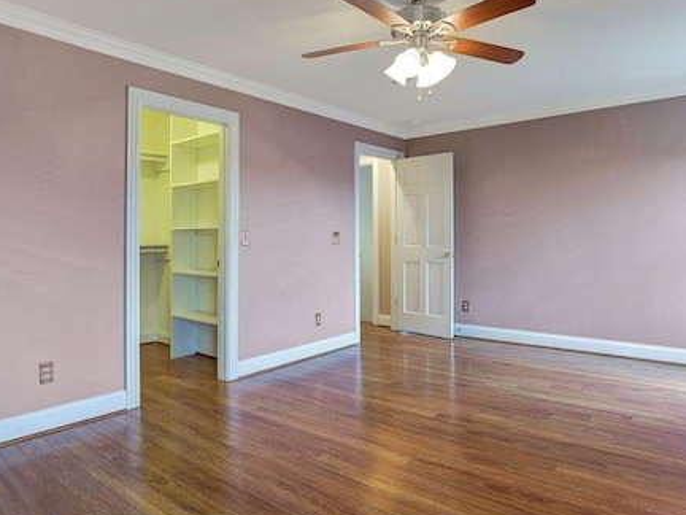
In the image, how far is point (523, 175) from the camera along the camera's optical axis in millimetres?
5057

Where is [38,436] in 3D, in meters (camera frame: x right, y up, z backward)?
(-1.77, -1.04, -2.97)

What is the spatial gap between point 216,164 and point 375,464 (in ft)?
11.2

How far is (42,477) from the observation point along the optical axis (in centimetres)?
249

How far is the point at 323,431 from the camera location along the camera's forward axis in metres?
2.98

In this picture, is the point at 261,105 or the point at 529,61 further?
the point at 261,105

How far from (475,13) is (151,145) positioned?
4223 millimetres

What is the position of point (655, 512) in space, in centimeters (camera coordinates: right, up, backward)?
(132, -108, -203)

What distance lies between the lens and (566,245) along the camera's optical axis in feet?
15.8

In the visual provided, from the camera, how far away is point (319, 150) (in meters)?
4.82

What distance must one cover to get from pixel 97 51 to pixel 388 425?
9.94ft

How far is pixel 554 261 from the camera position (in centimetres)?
490

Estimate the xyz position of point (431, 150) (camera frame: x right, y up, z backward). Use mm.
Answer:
(1074, 1301, -5772)

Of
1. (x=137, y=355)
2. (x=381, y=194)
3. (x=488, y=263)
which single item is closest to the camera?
(x=137, y=355)

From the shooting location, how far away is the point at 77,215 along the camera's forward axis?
3124mm

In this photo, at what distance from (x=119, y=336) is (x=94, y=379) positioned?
0.98 feet

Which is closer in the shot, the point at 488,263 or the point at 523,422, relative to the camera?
the point at 523,422

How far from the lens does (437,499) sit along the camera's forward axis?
2186 millimetres

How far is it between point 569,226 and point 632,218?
0.57 m

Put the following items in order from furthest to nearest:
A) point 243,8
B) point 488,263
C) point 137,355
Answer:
1. point 488,263
2. point 137,355
3. point 243,8

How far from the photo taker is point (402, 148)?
19.6 feet

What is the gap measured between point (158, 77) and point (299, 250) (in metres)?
1.91

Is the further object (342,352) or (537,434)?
(342,352)
